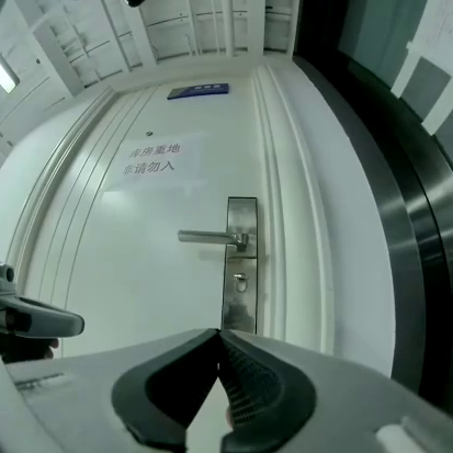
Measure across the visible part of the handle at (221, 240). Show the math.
Physical size: about 12.7 cm
Opposite edges: (178, 238), (247, 242)
Size in pixels = sqrt((247 - 178)^2 + (242 - 238)^2) = 69 px
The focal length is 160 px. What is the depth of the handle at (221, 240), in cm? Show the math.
Distance from the camera = focal length * physical size / size in pixels = 160 * 12.7 / 69 = 29.4 cm
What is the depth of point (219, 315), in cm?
31.6
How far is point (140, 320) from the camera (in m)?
0.325
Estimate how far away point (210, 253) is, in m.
0.357
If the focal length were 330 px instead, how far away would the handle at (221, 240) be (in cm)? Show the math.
Distance from the camera = focal length * physical size / size in pixels = 330 * 12.7 / 69 = 60.7 cm
